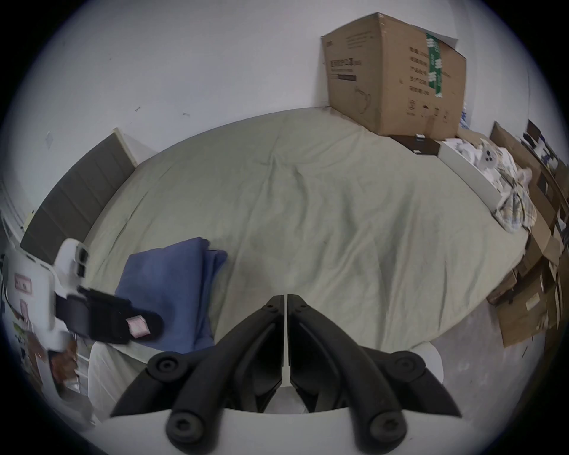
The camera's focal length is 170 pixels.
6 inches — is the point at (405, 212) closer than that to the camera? no
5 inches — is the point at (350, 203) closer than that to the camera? no
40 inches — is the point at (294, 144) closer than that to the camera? yes
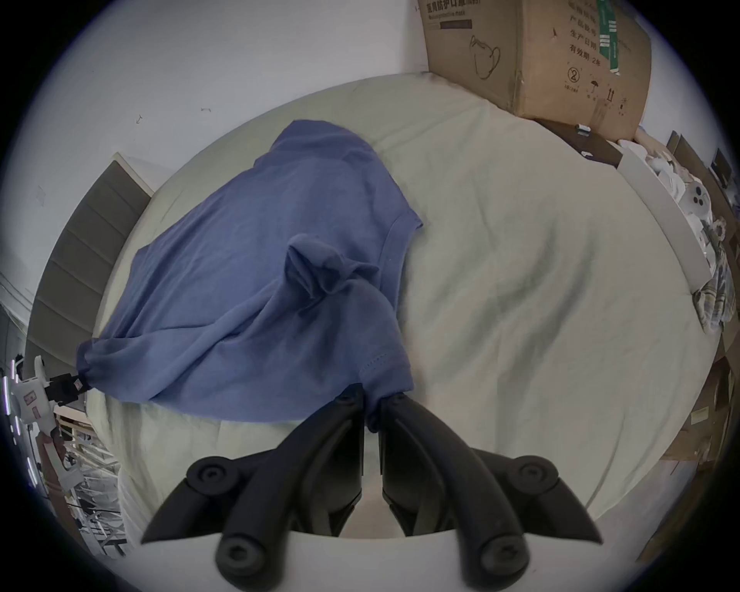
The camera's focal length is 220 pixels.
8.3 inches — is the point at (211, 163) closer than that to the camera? no
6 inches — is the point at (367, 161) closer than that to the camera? no
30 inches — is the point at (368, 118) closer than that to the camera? yes
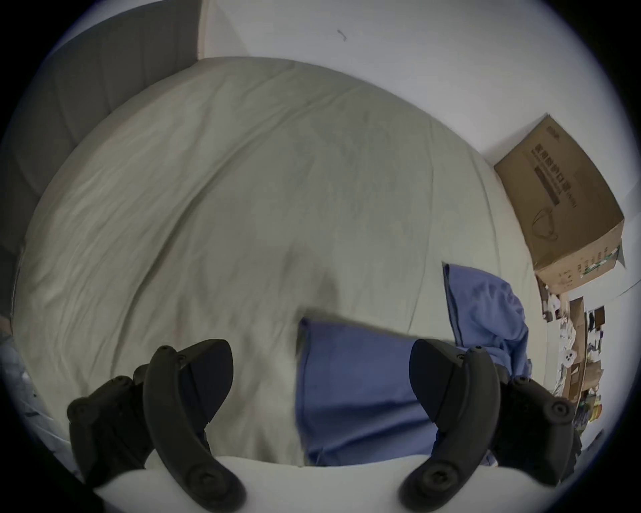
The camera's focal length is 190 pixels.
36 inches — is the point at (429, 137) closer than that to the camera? yes
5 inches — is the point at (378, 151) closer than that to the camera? no
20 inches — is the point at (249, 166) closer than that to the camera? yes
